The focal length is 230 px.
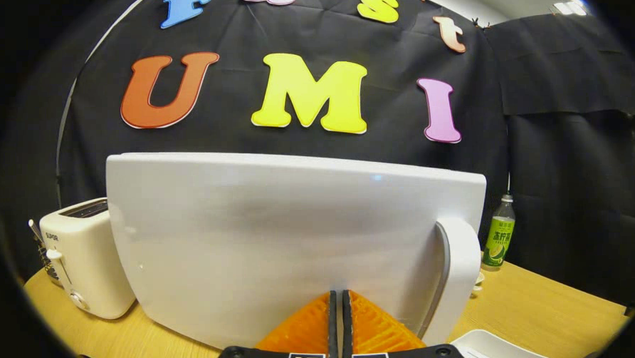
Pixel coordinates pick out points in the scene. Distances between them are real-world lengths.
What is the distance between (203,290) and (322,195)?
0.12 metres

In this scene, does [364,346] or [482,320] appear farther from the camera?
[482,320]

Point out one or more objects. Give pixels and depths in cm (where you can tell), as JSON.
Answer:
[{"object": "white toaster", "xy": [79, 257]}, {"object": "microwave door", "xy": [290, 242], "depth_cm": 13.3}]

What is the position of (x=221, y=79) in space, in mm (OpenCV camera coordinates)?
(-283, -327, 561)

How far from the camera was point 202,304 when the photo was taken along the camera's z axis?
138 mm

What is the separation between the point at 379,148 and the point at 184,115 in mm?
573

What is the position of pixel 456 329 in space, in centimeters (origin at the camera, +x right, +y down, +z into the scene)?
(19.3, 24.3, 21.0)

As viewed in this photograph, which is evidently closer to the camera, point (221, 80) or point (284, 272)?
point (284, 272)

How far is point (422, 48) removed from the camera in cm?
69.1

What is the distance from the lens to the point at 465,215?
0.427 feet

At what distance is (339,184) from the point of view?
0.429ft

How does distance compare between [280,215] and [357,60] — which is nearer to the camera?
[280,215]

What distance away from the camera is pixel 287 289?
0.13m

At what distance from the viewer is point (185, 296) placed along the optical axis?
5.43 inches

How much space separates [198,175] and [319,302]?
118mm

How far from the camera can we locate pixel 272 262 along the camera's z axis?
0.439 ft

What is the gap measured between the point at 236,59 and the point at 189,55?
0.16 metres

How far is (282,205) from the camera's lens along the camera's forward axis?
0.13 meters
